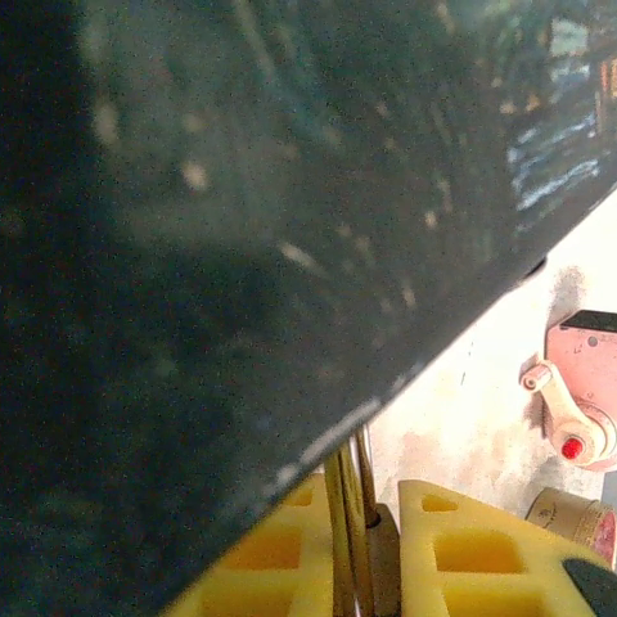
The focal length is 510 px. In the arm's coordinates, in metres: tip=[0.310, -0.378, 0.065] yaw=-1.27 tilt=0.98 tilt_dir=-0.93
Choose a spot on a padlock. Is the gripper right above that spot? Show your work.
Padlock: pixel (383, 572)
Where the gripper would land: (197, 430)
Error right in the image ≈ -0.021 m (measured parallel to the ground, though from here the point appears right of the landing spot)
Error up in the image ≈ 0.004 m
Image right, in the arm's axes = (cos(yaw), sin(yaw)) = (cos(-1.27), sin(-1.27)) = (0.296, -0.955)
Image up, in the arm's axes = (-sin(yaw), cos(yaw)) = (0.955, 0.296)
Move = error right * image right + error up * image up = -0.021 * (0.296, -0.955) + 0.004 * (0.955, 0.296) = (-0.002, 0.021) m
New position = tip + move = (0.310, -0.378) + (-0.002, 0.021) = (0.308, -0.357) m
Length of the move = sqrt((-0.002)^2 + 0.021^2) = 0.021 m
Lined up (within 0.02 m)? 0.021 >= 0.02, so no
